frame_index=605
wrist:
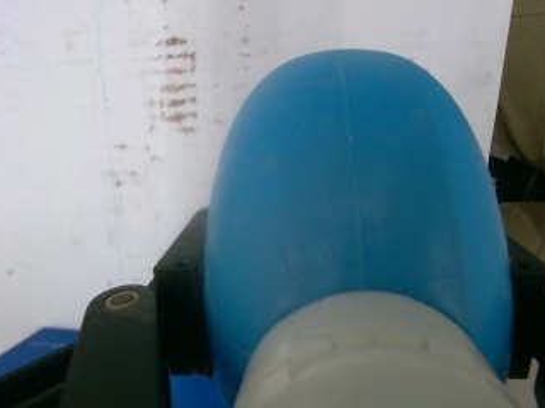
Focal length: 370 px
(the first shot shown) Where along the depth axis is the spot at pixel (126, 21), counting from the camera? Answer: About 296 mm
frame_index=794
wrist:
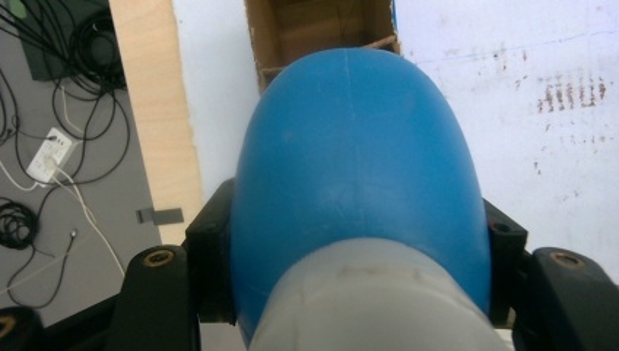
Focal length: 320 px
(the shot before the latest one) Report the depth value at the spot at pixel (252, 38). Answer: About 283 mm
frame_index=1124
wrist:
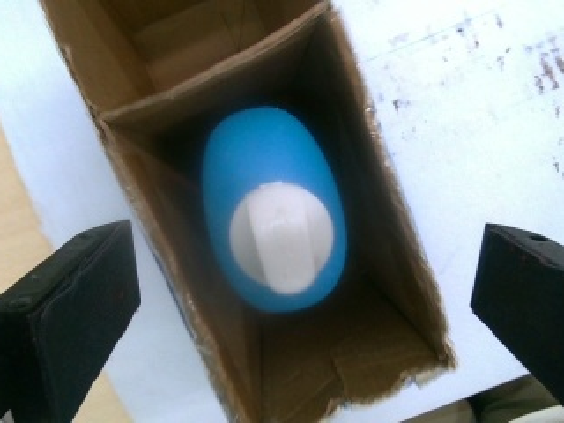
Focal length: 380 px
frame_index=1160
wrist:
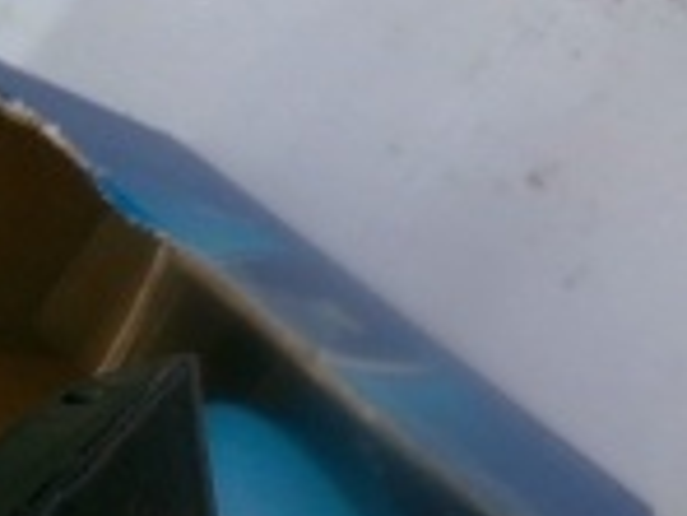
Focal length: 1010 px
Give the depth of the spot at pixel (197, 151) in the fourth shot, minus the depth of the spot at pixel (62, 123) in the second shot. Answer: -705 mm
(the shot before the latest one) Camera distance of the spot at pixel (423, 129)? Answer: About 321 mm
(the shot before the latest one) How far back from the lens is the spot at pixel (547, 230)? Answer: About 338 mm
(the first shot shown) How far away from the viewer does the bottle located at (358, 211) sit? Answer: About 70 mm
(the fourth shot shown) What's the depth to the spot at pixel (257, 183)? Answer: About 430 mm
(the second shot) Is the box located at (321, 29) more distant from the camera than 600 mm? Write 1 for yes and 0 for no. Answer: 0
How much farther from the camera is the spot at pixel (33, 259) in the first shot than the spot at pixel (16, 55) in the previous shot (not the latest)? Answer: 63 mm
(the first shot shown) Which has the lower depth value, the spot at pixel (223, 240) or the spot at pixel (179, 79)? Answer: The spot at pixel (223, 240)
